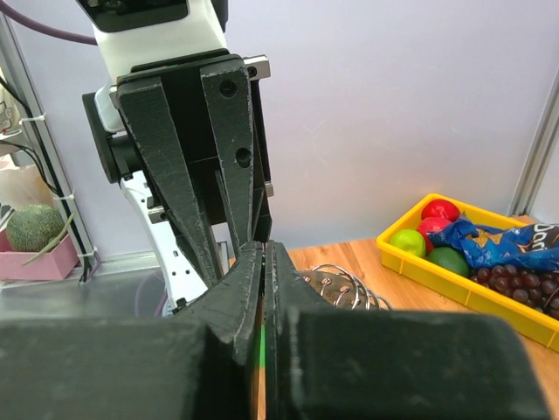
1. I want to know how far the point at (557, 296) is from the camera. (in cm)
57.9cm
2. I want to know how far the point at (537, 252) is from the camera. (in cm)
60.8cm
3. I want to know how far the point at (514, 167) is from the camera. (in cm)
88.6cm
